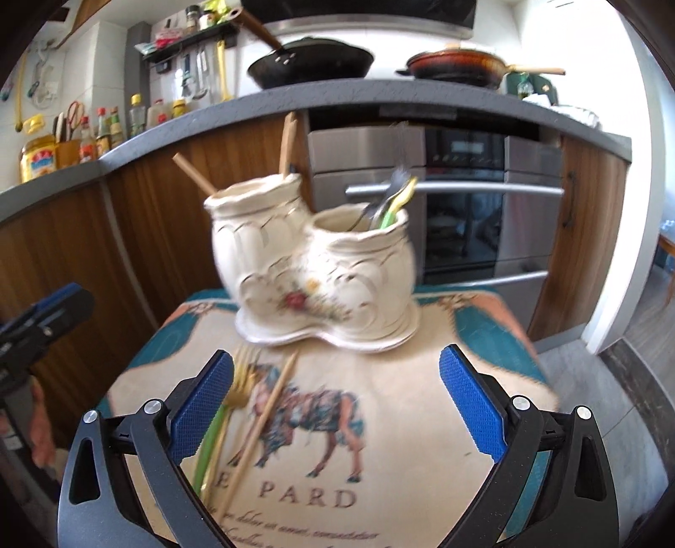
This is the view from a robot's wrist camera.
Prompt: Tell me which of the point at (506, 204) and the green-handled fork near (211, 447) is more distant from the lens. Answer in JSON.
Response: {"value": "point at (506, 204)"}

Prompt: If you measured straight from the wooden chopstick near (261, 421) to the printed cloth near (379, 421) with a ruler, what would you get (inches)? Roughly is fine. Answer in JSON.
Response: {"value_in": 4}

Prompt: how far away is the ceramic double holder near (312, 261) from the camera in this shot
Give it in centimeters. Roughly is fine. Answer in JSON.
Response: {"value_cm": 19}

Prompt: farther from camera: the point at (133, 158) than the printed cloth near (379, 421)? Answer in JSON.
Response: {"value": true}

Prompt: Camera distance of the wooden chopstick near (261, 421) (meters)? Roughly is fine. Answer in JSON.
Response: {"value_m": 0.17}

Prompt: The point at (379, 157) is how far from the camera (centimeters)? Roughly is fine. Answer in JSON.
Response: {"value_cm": 41}

